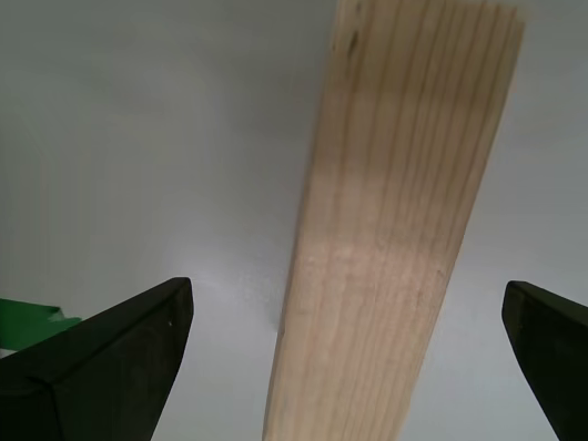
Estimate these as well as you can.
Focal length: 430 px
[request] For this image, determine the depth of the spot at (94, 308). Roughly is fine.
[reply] About 18 cm.
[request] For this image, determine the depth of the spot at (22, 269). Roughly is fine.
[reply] About 18 cm.
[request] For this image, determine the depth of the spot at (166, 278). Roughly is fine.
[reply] About 17 cm.
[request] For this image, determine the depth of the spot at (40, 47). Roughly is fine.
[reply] About 14 cm.
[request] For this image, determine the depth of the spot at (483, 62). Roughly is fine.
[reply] About 8 cm.
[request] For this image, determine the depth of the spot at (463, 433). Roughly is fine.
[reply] About 19 cm.
